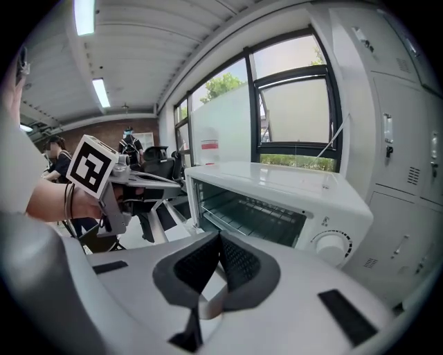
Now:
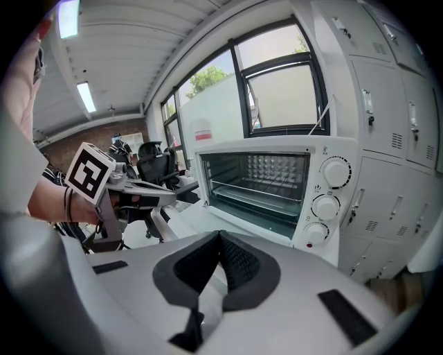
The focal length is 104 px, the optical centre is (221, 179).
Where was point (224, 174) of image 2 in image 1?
[219, 196]
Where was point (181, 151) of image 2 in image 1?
[188, 155]
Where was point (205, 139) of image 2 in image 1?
[211, 148]
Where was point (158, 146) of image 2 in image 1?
[164, 151]
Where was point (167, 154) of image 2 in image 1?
[172, 159]
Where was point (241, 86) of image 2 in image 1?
[253, 96]
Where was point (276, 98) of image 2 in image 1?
[288, 112]
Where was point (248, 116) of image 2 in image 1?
[257, 129]
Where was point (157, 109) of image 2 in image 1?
[170, 111]
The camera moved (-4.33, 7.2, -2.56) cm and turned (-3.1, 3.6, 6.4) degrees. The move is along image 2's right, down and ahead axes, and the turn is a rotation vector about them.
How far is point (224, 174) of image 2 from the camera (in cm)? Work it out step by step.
Match in image 1: (219, 196)
Lens distortion: small
With the camera's turn undone = (219, 196) rotated by (3.1, -3.6, -6.4) degrees = (214, 191)
Disparity in y = 191 − 174 = 17 px
Pixels from centre = 191 − 179 = 12 px
Depth = (focal length × move down − pixels from centre × move ahead) / disparity = (104 × 7.2 − 12 × (-2.56)) / 17 = (748.8 − (-30.72)) / 17 = 779.52 / 17 = 45.9 cm
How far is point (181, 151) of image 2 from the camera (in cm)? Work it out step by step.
Match in image 1: (188, 155)
Lens distortion: small
With the camera's turn undone = (188, 155) rotated by (3.1, -3.6, -6.4) degrees = (177, 153)
Disparity in x = 177 − 181 = -4 px, too small to triangulate
Depth ≈ 256.7 cm
